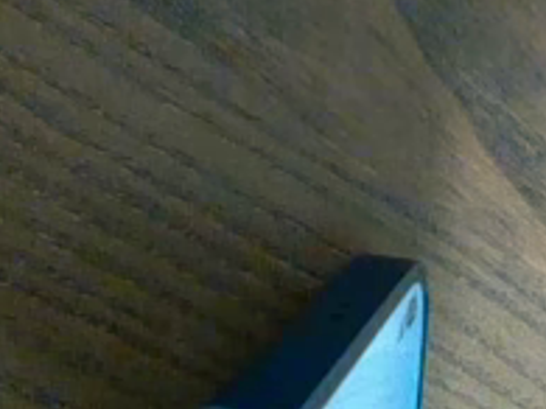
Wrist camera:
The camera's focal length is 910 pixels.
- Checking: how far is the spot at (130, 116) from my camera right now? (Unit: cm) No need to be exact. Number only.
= 9
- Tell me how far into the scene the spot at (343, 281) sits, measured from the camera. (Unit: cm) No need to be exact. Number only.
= 10
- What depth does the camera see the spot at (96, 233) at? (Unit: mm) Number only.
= 93
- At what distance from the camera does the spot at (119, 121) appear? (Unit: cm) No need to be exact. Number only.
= 9
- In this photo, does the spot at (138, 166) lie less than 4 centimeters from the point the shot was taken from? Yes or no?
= no
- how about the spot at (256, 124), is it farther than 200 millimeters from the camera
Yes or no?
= no
